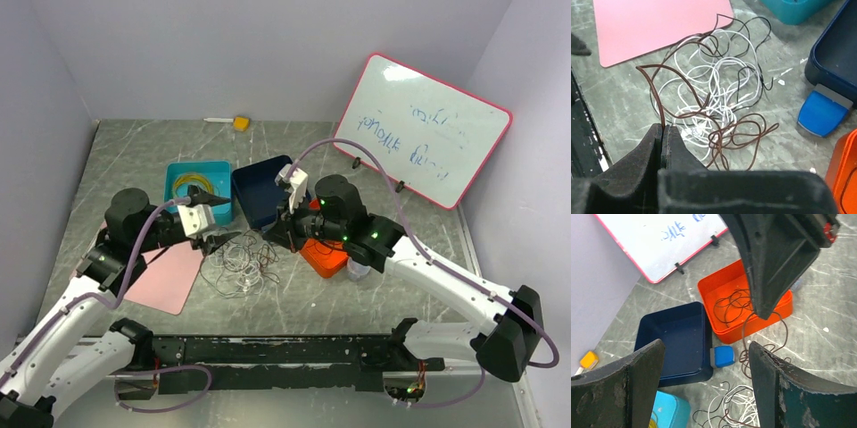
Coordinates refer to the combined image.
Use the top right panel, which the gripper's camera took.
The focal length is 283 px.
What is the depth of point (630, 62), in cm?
43.5
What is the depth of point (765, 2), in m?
0.385
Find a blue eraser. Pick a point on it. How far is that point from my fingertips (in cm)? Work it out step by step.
Where the fingertips would meet: at (665, 131), depth ≈ 14.9 cm
Blue eraser: at (820, 111), depth ≈ 31.7 cm
Ahead = object depth − fingertip depth = 31.7 − 14.9 = 16.8 cm
Right of the fingertips ≈ 16.8 cm
Down from the fingertips ≈ -0.1 cm
Total distance = √(ahead² + right² + down²) = √(16.8² + 16.8² + (-0.1)²) = 23.8 cm
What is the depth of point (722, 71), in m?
0.386
